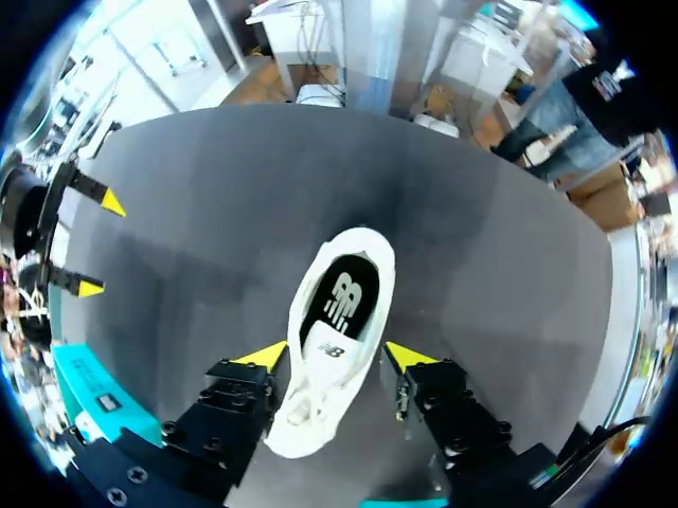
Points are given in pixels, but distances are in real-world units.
pixel column 293, row 220–pixel column 220, row 118 distance - 11.0 in.
pixel column 178, row 239 observed depth - 11.4 in.
3D dist pixel column 362, row 420 to pixel column 178, row 239 - 15.0 in.
pixel column 220, row 118 vs pixel column 469, row 209 nearer camera - Pixel column 469, row 209.
closer to camera (pixel column 362, row 420 vs pixel column 470, row 149) - Pixel column 362, row 420.
range to pixel column 186, row 225 - 11.5 in.
